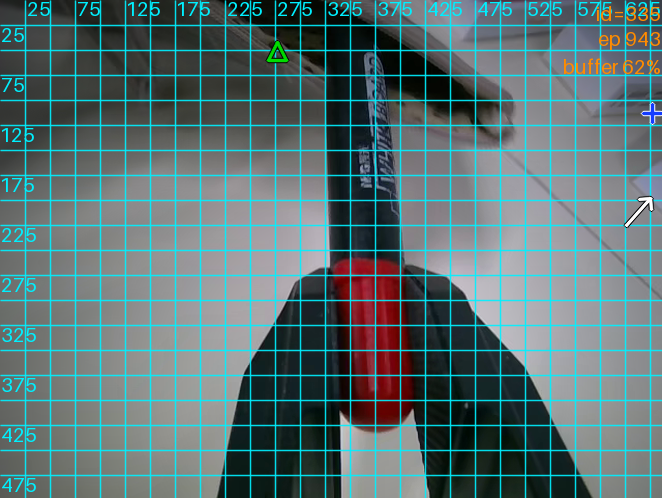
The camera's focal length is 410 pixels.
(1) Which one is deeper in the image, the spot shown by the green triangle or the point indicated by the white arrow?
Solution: the point indicated by the white arrow
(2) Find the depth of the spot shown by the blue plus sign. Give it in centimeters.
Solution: about 35.4 centimetres
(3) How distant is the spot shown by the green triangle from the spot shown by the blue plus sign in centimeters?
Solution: about 38.0 centimetres
